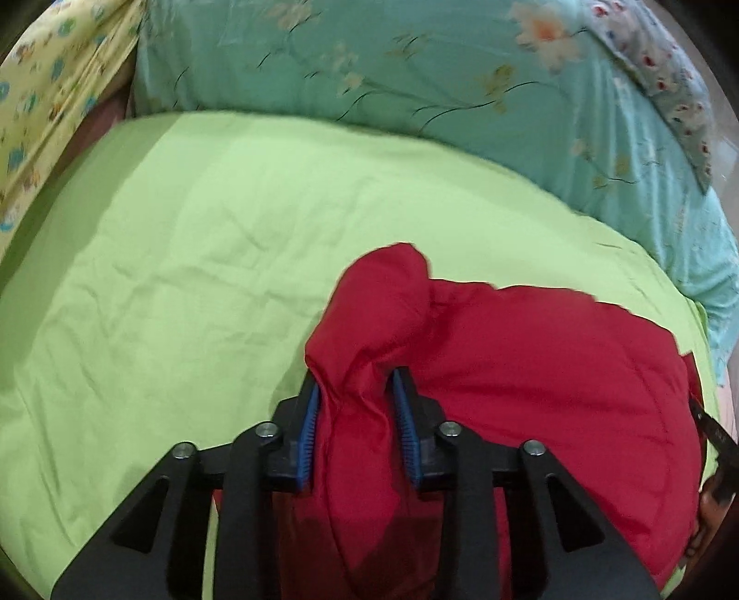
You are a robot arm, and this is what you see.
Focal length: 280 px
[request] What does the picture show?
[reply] A black two-jawed gripper pinches a padded red fabric item on a light green sheet, with patterned fabrics around the edges.
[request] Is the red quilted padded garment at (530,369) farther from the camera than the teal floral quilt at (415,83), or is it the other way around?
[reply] the teal floral quilt
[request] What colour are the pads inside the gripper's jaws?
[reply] Blue
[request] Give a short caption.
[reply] Gripper grasping padded red fabric
